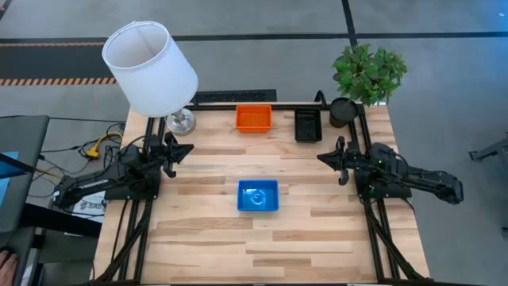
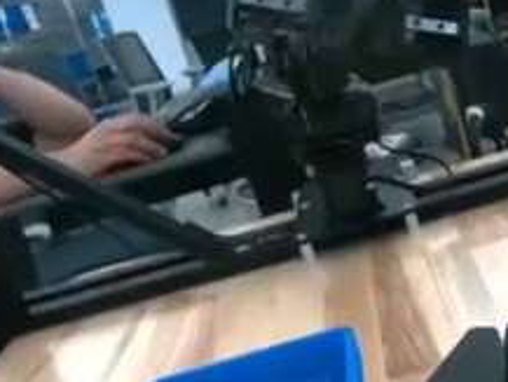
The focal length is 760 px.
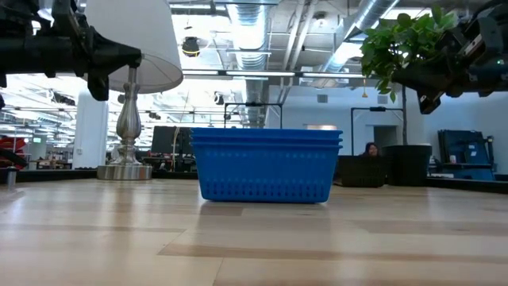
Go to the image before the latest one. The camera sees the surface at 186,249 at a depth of 78.4 centimeters.
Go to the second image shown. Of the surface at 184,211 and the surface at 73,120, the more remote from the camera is the surface at 73,120.
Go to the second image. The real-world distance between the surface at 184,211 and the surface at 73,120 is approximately 44.7 centimeters.
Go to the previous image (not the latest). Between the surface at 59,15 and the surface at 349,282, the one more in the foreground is the surface at 349,282.
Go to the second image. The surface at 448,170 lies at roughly 80.2 centimeters from the camera.
